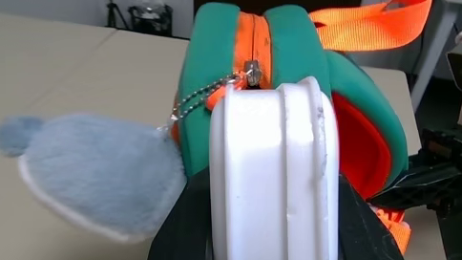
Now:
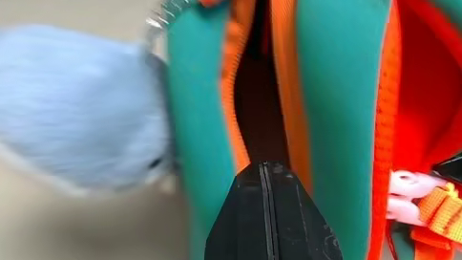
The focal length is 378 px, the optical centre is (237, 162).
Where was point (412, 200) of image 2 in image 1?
hidden
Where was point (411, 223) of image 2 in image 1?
hidden
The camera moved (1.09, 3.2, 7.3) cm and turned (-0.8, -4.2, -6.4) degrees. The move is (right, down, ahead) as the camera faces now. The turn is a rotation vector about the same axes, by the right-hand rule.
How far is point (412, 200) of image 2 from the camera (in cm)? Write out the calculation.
In image 1: hidden, so can't triangulate
Depth ≈ 19.2 cm
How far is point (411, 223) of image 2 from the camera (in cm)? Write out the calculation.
In image 1: hidden, so can't triangulate
Depth ≈ 19.4 cm
